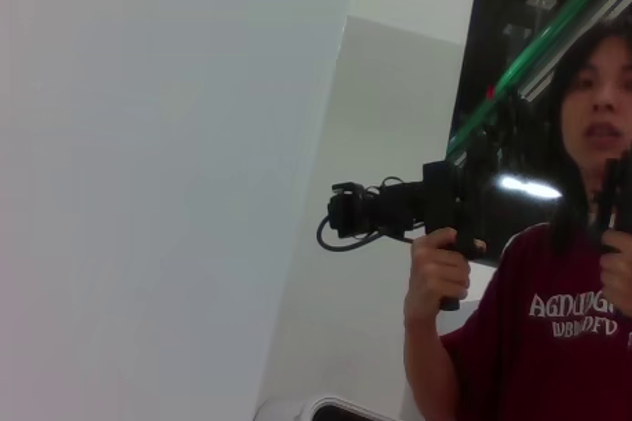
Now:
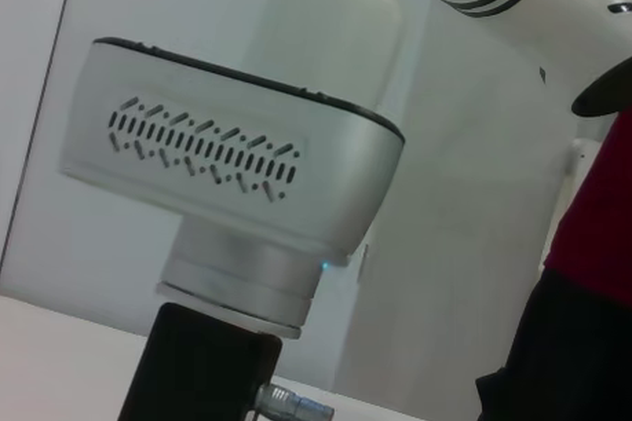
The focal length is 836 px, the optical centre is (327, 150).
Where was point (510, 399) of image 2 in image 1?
out of view
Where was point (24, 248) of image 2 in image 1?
out of view
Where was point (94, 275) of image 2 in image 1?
out of view
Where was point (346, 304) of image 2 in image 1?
out of view
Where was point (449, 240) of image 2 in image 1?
out of view
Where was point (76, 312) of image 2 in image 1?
out of view
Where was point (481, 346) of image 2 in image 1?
out of view
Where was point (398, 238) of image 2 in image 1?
out of view
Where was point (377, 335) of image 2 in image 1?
out of view
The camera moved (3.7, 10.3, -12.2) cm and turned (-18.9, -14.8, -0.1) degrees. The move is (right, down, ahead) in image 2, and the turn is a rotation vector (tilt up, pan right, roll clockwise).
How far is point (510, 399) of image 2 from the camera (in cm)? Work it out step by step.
Match in image 1: out of view, so can't triangulate
Depth ≈ 101.7 cm
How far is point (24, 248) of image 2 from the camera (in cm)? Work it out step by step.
Match in image 1: out of view, so can't triangulate
Depth ≈ 95.8 cm
